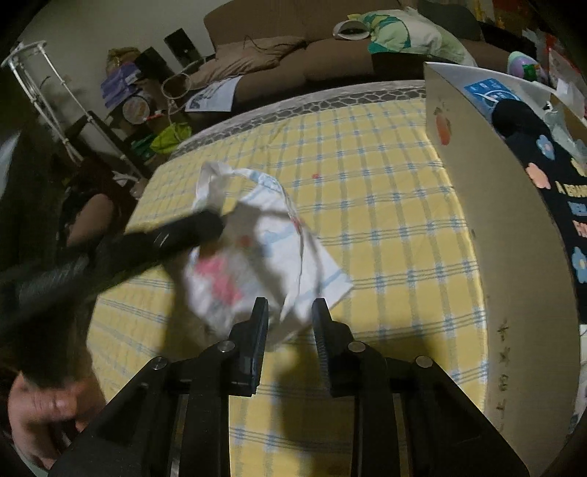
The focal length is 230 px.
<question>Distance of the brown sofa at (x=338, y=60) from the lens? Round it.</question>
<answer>66 centimeters</answer>
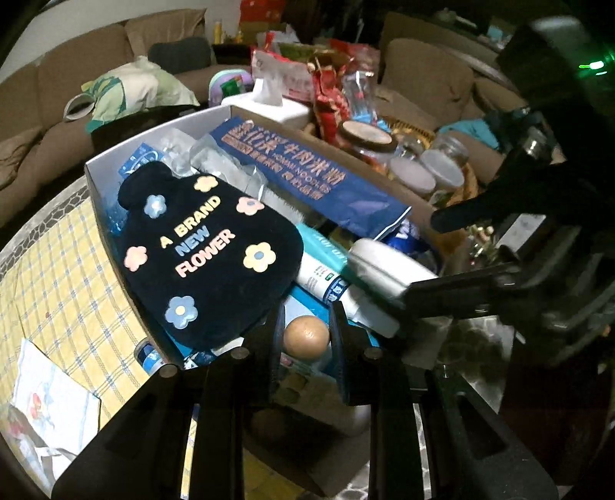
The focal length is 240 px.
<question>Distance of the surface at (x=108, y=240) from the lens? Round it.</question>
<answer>14 centimeters</answer>
